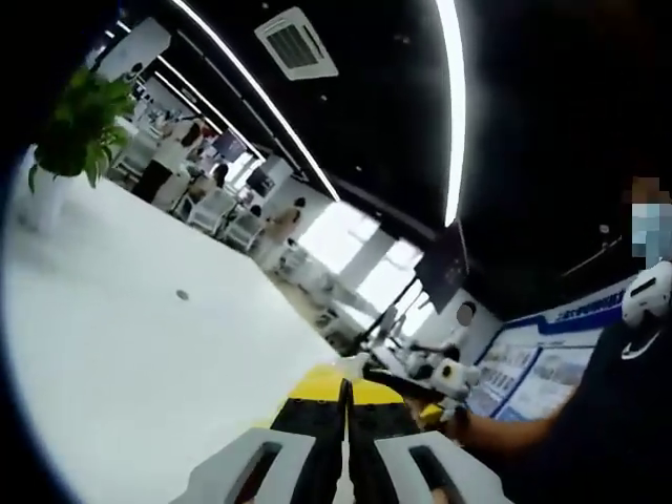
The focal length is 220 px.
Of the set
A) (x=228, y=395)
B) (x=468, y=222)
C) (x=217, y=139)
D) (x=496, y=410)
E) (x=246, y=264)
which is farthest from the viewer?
(x=468, y=222)

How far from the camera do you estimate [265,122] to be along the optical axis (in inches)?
159.74

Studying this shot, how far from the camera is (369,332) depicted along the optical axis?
1191 mm

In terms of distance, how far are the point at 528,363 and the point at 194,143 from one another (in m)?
4.476

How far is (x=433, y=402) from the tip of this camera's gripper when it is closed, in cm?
34.1

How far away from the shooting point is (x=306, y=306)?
4.142 meters

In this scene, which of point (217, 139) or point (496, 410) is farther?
point (217, 139)

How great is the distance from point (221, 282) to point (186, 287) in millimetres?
203

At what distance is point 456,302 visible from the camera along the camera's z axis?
13.813 ft

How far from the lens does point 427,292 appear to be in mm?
1108

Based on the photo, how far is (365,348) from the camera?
3.353 feet

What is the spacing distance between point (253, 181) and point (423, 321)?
4.035 m

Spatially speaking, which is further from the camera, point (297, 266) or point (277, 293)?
point (297, 266)

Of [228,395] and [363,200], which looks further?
[363,200]

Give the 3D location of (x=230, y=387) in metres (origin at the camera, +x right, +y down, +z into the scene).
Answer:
(-0.219, 0.217, 0.335)

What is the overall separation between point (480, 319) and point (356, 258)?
2.996m

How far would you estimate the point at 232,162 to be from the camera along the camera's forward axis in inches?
106.45

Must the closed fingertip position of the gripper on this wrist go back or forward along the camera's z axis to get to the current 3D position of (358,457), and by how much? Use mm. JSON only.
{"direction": "back", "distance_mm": 75}

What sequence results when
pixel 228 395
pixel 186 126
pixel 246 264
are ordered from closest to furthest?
pixel 228 395
pixel 246 264
pixel 186 126

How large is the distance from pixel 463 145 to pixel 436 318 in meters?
3.489

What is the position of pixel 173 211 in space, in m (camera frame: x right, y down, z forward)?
(-2.259, -0.794, 2.163)

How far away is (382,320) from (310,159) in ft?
13.364

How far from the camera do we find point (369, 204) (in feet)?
15.362

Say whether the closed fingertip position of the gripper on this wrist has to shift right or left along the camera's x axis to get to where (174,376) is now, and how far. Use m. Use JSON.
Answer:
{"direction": "left", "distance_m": 0.274}

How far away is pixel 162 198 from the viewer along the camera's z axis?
193.1cm

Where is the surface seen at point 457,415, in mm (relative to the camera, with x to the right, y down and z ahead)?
(189, 245, 290)

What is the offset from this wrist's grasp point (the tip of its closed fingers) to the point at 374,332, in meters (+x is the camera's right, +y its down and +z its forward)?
(0.150, 0.276, 1.057)
